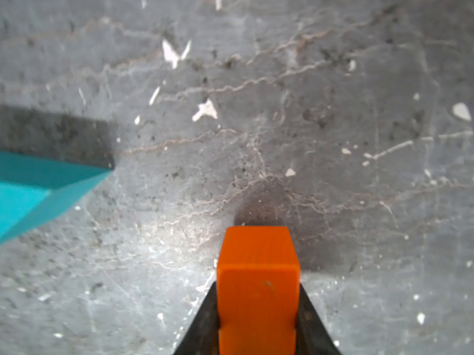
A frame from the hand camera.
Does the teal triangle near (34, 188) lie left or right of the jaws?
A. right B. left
B
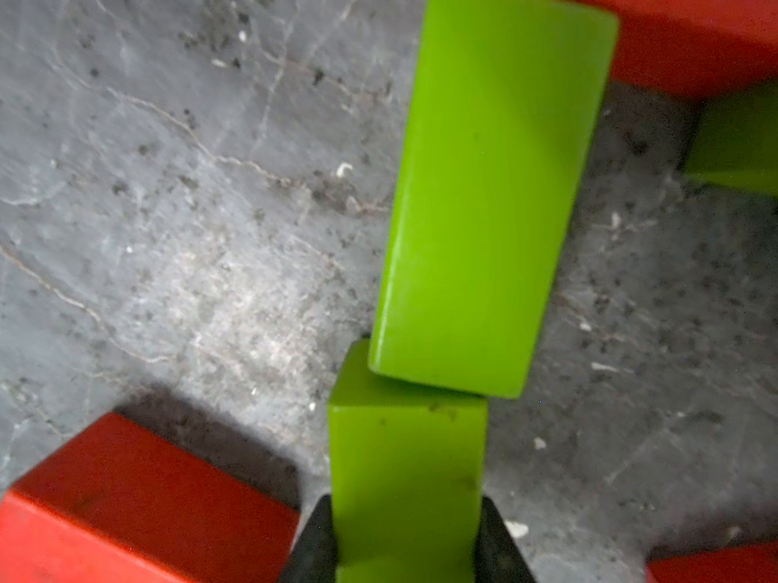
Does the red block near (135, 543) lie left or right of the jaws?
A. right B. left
B
